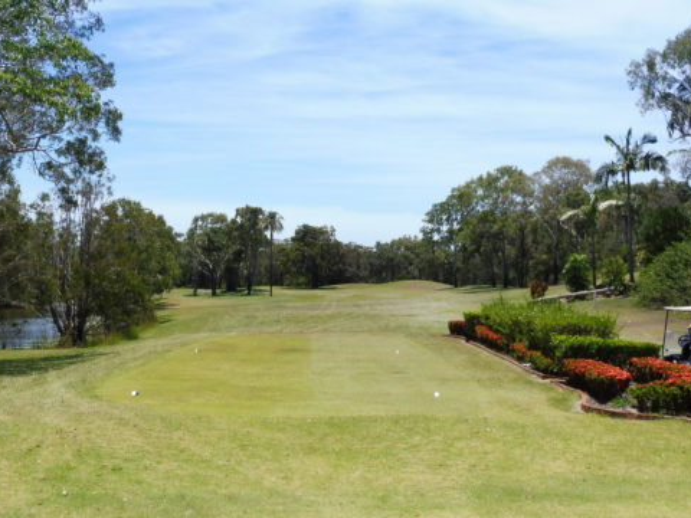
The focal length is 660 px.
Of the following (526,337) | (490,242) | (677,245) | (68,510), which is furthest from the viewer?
(490,242)

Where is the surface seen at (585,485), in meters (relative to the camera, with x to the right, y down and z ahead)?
(3.18, 3.02, 8.91)

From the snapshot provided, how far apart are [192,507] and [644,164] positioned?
5200 cm

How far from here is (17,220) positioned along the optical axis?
116ft

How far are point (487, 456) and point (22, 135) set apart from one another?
62.1ft

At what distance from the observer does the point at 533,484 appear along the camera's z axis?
8949 millimetres

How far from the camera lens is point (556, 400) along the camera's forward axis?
15023 millimetres

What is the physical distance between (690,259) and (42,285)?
38209 mm

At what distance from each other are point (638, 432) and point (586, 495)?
392 centimetres

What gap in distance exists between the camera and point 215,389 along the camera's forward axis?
15114 mm

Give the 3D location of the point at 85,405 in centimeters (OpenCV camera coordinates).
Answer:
(-503, 283, 1255)

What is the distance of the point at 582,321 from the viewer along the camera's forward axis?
20254 millimetres

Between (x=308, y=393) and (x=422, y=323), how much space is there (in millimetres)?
25093

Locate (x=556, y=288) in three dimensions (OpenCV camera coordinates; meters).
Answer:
(19.34, 2.71, 61.42)

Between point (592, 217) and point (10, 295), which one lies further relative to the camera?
point (592, 217)

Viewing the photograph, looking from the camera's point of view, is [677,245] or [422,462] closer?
[422,462]

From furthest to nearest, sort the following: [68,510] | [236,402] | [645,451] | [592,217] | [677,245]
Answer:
[592,217] → [677,245] → [236,402] → [645,451] → [68,510]

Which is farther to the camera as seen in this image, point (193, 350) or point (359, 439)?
point (193, 350)

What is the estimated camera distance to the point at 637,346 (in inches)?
691

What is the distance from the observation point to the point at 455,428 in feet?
38.4

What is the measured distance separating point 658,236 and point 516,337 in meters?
32.1

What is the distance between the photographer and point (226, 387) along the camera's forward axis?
15365 millimetres

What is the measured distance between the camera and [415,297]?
221ft
